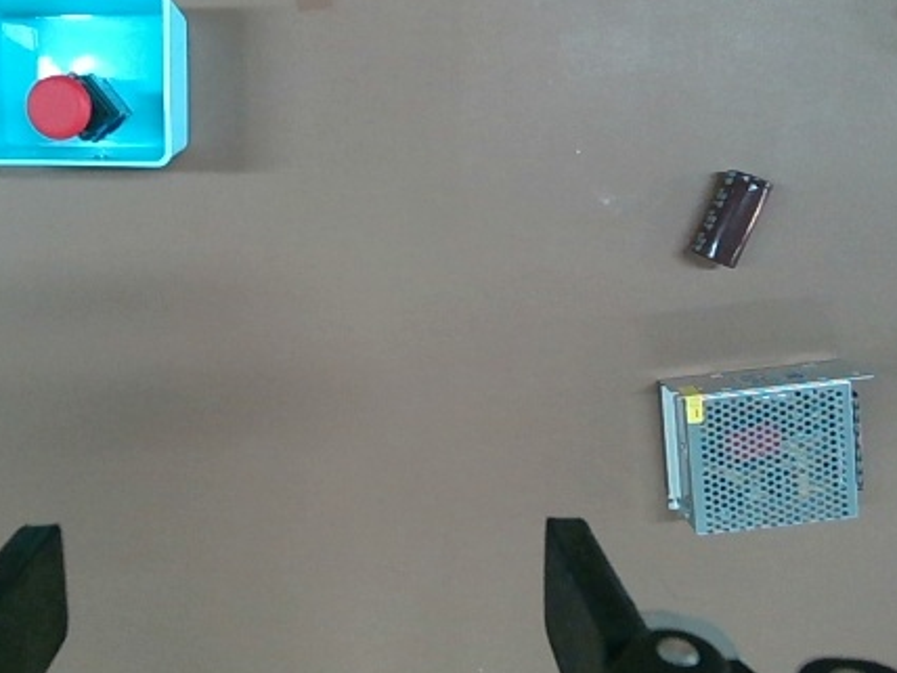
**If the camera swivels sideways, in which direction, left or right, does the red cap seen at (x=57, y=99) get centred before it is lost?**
left

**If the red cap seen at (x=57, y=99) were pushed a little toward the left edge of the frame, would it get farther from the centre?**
yes

